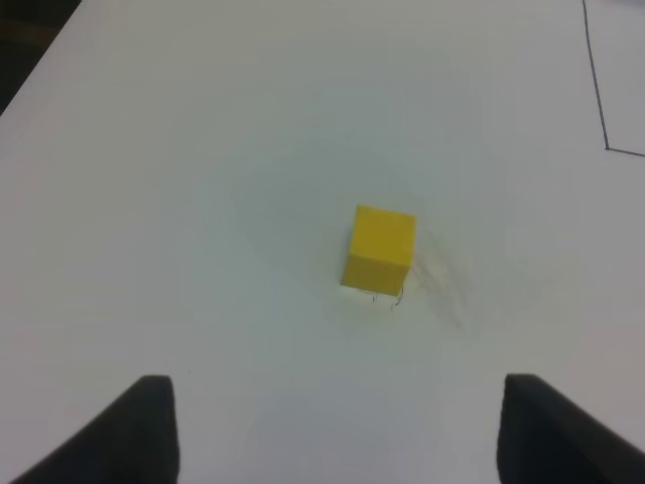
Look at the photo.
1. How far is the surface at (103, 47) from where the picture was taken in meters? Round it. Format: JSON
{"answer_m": 0.49}
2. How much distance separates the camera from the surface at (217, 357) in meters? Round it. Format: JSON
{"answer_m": 0.36}
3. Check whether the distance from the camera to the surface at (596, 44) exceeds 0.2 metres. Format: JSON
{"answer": true}
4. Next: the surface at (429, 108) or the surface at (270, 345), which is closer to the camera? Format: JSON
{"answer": "surface at (270, 345)"}
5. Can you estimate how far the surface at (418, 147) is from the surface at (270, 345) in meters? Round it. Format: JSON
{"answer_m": 0.20}
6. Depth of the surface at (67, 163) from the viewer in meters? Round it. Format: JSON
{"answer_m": 0.42}
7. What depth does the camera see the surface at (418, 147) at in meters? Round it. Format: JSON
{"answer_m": 0.47}
